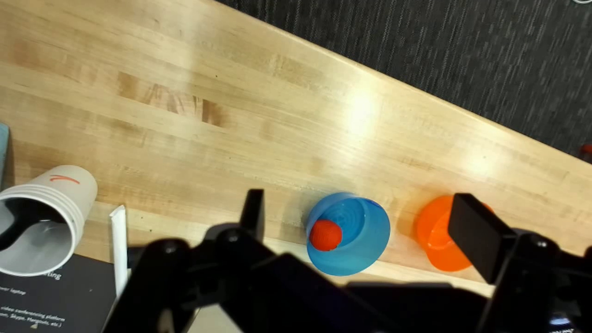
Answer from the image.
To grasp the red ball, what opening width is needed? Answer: approximately 43 millimeters
